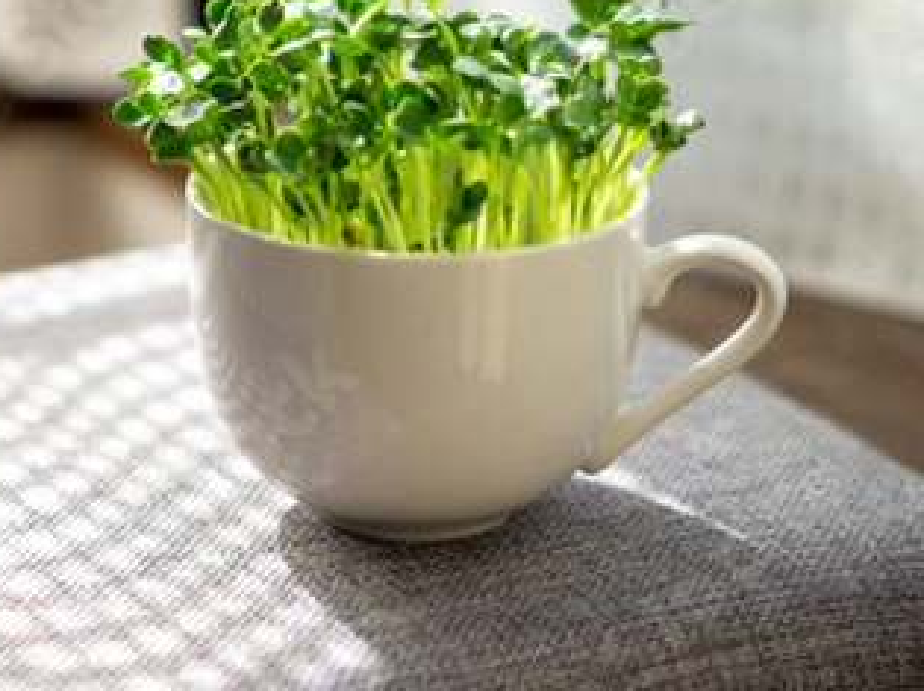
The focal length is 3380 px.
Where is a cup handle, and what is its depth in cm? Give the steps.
Location: (719, 354)
Opposite edges: (595, 471), (751, 245)
Span in pixels = √((751 − 595)² + (471 − 245)²) = 275 px
Real span ≈ 5.4 cm
Distance = focal length × real span / span in pixels = 3380 × 5.4 / 275 = 66.4 cm
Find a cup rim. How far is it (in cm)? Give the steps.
Location: (419, 254)
Opposite edges: (189, 207), (637, 224)
Span in pixels = √((637 − 189)² + (224 − 207)²) = 448 px
Real span ≈ 8.6 cm
Distance = focal length × real span / span in pixels = 3380 × 8.6 / 448 = 64.9 cm
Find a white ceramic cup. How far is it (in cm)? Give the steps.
Location: (442, 363)
Opposite edges: (213, 380), (772, 333)
Span in pixels = √((772 − 213)² + (380 − 333)²) = 561 px
Real span ≈ 10.6 cm
Distance = focal length × real span / span in pixels = 3380 × 10.6 / 561 = 63.9 cm
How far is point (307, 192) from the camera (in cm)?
64.2
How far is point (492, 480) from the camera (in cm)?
64.2
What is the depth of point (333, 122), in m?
0.631
